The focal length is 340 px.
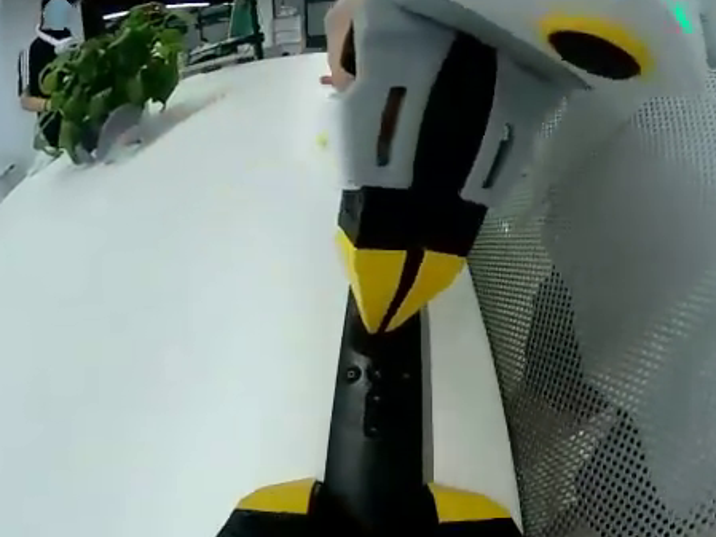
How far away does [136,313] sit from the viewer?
190 millimetres

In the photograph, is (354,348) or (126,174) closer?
(354,348)

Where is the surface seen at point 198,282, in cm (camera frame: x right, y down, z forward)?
(-10.6, 0.7, 20.7)

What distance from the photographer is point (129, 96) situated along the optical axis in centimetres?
42.6

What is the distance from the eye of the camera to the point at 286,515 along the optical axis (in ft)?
0.225

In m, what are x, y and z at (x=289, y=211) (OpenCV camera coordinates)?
(-0.054, -0.046, 0.262)

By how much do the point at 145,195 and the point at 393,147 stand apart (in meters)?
0.332

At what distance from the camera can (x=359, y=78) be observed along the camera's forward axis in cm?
8.9

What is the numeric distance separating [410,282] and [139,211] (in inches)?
11.83

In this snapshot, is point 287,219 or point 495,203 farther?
point 287,219

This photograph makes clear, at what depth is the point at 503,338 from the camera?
17.8cm

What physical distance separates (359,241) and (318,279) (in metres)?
0.089

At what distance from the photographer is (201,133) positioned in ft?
1.510

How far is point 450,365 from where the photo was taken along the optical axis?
6.10 inches

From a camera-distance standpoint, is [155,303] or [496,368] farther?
[155,303]

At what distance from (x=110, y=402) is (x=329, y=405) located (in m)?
0.128

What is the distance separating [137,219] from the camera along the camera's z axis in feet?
0.924

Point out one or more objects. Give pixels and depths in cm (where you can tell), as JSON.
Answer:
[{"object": "slim black remote", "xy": [373, 416], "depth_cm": 12.6}, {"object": "white table", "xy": [118, 352], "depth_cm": 16.6}, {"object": "green potted plant", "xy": [110, 66]}]
